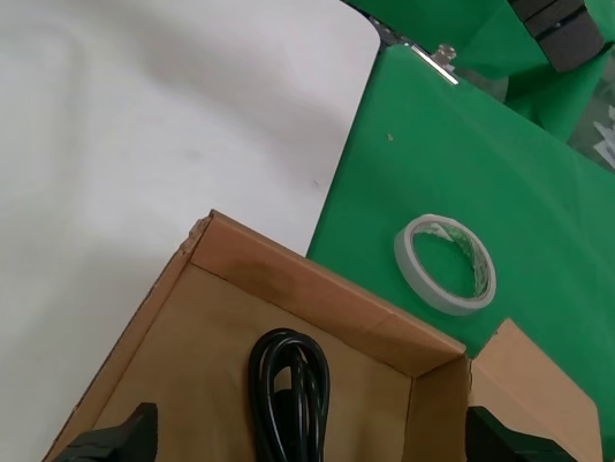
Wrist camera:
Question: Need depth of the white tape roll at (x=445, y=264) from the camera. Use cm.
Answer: 40.3cm

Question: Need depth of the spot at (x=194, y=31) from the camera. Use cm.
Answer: 42.0cm

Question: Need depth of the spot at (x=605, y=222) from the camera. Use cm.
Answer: 57.3cm

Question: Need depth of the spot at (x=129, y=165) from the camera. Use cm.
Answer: 30.8cm

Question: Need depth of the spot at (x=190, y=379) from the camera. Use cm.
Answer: 24.8cm

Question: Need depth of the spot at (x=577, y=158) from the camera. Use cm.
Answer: 64.2cm

